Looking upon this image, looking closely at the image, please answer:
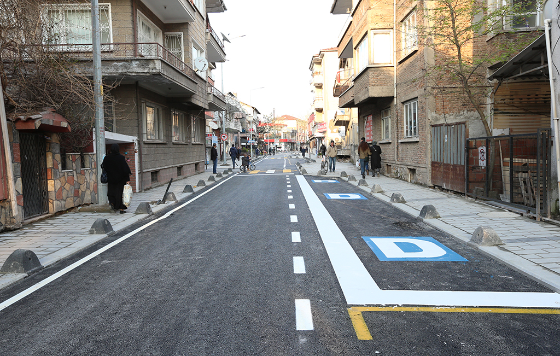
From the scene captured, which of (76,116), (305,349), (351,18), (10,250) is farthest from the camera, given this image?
(351,18)

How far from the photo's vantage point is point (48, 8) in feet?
35.9

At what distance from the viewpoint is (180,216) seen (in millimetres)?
10281

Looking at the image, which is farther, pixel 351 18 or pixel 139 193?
pixel 351 18

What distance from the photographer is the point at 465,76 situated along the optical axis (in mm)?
14000

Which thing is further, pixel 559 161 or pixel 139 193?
pixel 139 193

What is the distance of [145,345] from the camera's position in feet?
11.2

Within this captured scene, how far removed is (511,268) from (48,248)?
278 inches

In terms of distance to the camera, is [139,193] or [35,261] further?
[139,193]

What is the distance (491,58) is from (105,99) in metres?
11.8

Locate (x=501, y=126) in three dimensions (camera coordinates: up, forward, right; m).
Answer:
(1.69, 13.73, 7.20)

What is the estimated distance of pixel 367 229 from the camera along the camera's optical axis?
832 centimetres

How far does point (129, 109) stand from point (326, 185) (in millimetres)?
8643

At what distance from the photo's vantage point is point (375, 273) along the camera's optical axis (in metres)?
5.37

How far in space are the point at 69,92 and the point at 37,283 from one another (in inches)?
274

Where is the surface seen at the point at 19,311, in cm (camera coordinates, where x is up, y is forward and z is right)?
(-137, 433, -267)

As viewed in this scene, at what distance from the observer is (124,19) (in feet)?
54.1

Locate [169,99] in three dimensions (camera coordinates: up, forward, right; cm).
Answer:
(394, 2128, -557)

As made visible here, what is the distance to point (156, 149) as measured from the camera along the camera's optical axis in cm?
1892

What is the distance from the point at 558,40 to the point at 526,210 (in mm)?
3463

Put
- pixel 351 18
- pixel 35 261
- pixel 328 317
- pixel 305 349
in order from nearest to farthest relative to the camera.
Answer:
1. pixel 305 349
2. pixel 328 317
3. pixel 35 261
4. pixel 351 18

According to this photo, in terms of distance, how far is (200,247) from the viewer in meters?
6.86

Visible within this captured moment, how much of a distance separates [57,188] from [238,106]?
99.5ft
